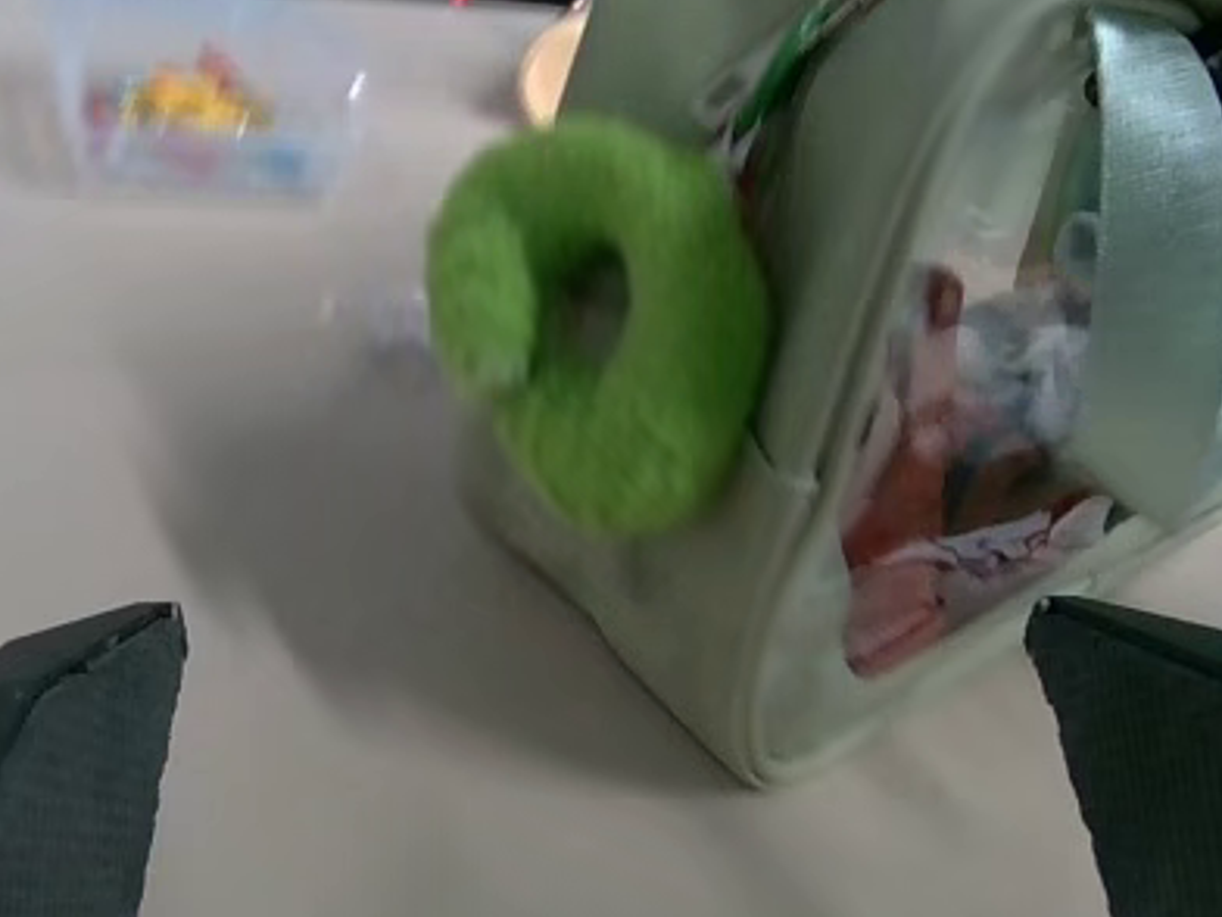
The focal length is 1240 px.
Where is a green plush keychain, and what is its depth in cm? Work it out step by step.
Pixel: (668, 410)
Opposite edges: (538, 129), (672, 531)
Size in the image = √((672 − 538)² + (531 − 129)²) = 424 px
Physical size ≈ 7.0 cm
Distance = focal length × physical size ÷ size in the image = 1240 × 7.0 ÷ 424 = 20.5 cm
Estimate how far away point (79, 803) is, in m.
0.079
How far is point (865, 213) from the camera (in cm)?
17.6
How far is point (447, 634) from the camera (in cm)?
24.4
